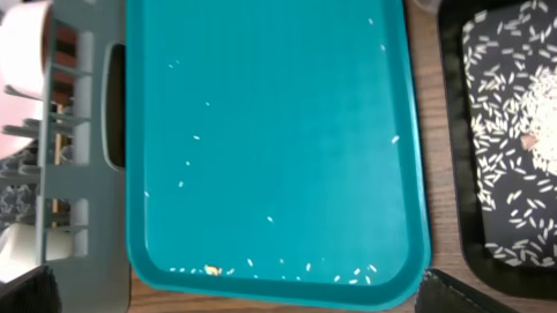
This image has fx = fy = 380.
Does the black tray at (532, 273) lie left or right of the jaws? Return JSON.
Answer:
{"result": "right"}
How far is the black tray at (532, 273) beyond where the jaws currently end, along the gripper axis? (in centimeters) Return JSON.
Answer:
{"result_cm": 9.7}
